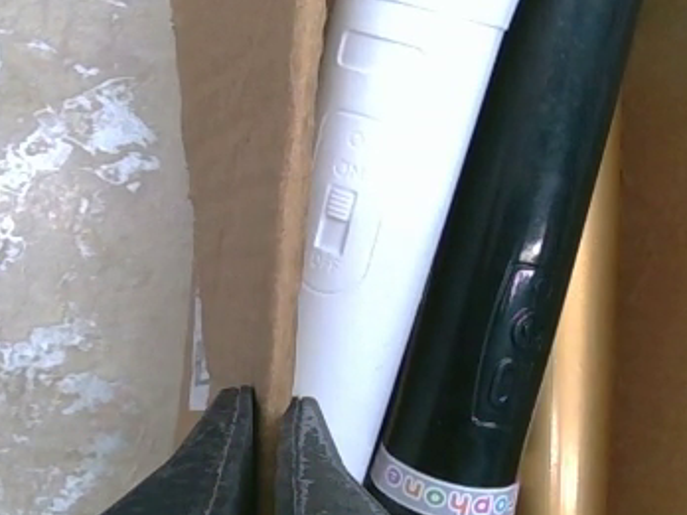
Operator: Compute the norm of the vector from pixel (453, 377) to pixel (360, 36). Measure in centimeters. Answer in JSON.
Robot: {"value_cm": 8.1}
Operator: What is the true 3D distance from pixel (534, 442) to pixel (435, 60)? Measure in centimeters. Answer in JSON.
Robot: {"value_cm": 11.1}
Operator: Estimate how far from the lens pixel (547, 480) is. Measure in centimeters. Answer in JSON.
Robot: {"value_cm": 22.8}
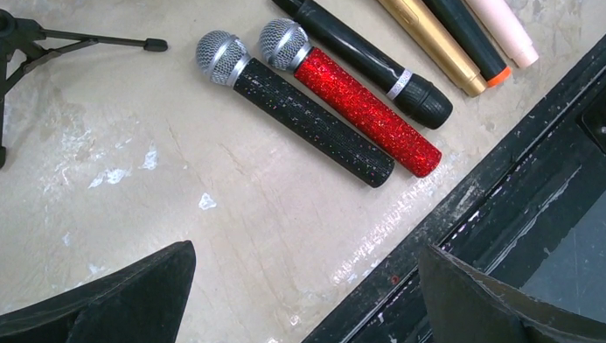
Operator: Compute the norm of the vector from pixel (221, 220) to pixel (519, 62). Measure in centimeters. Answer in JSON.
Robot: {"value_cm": 41.2}
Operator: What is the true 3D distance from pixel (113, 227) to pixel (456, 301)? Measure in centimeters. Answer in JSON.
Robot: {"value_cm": 36.0}
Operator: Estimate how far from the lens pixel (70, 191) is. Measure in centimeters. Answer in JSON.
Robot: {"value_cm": 37.5}
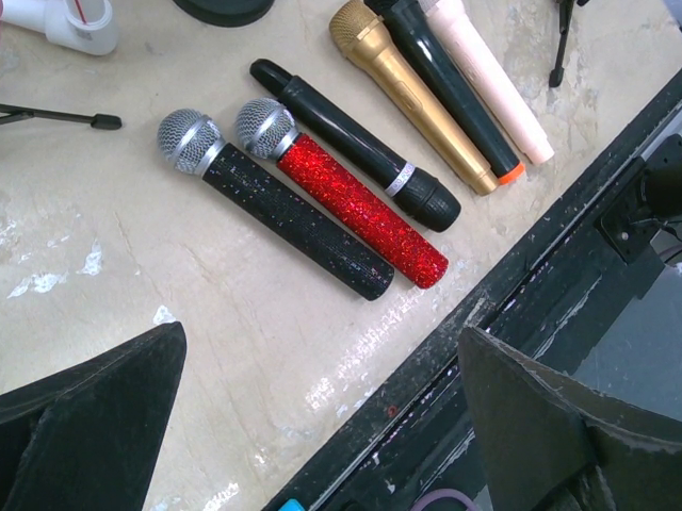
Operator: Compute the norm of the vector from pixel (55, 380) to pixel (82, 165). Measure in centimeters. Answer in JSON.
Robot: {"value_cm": 33.2}
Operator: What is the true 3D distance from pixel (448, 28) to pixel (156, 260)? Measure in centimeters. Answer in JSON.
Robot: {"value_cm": 36.5}
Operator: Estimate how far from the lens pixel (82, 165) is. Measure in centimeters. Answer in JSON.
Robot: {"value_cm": 37.3}
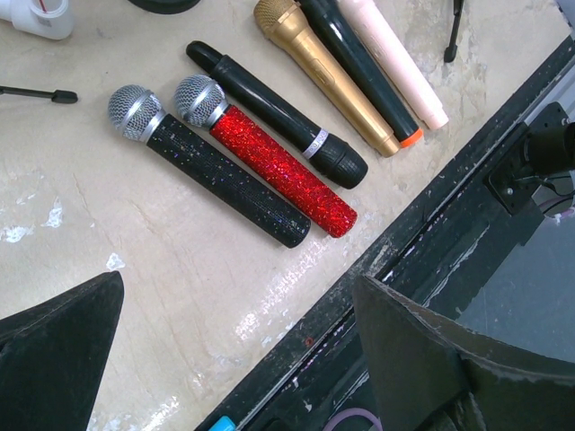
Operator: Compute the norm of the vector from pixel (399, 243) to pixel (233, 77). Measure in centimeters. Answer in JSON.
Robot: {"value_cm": 28.4}
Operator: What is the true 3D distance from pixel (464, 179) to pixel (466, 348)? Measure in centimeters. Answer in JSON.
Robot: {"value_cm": 51.8}
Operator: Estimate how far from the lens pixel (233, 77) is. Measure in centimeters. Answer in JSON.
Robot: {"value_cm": 40.2}
